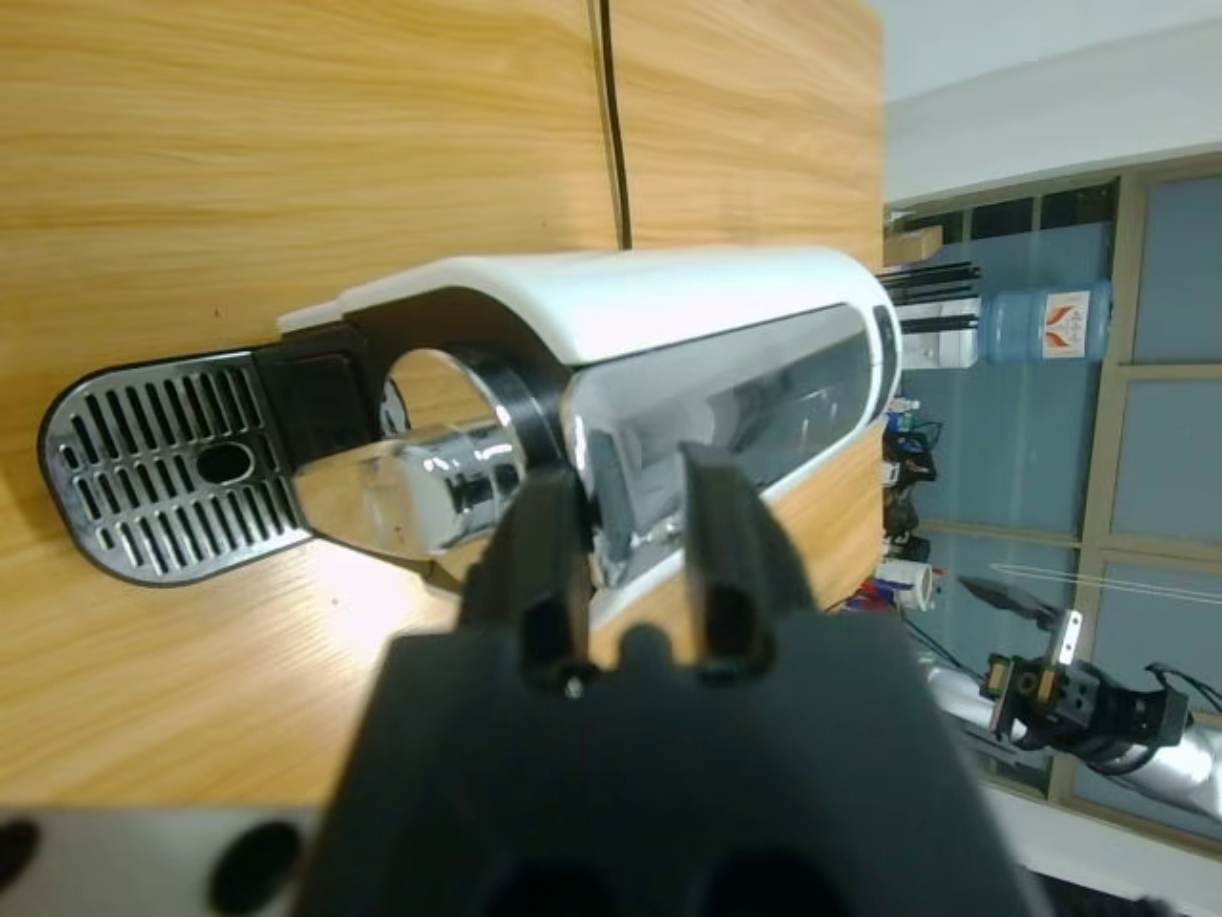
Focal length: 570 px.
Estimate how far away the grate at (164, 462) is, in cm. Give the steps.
Actual size ≈ 8.3 cm
Endpoints: (131, 367), (204, 578)
Size in pixels = √((204 − 131)² + (578 − 367)²) = 223 px
Depth = focal length × actual size / size in pixels = 570 × 8.3 / 223 = 21.2 cm
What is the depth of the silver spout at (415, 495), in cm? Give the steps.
Actual size ≈ 2.8 cm
Endpoints: (397, 439), (435, 557)
Size in pixels = √((435 − 397)² + (557 − 439)²) = 124 px
Depth = focal length × actual size / size in pixels = 570 × 2.8 / 124 = 12.9 cm
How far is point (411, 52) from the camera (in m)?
0.29
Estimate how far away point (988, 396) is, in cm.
215.8
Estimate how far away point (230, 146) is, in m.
0.23
